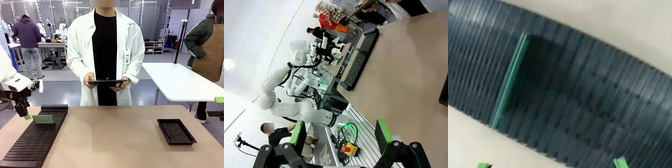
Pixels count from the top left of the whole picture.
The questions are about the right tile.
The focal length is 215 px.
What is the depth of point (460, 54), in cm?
29.4
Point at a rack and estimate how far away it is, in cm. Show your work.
Pixel: (612, 121)
Edge pixels: (538, 151), (593, 38)
Span in pixels = √((593 - 538)² + (151 - 38)²) = 126 px
True span ≈ 17.2 cm
Distance from the camera = focal length · true span / span in pixels = 215 · 17.2 / 126 = 29.3 cm
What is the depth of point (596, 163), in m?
0.29
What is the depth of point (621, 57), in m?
0.25
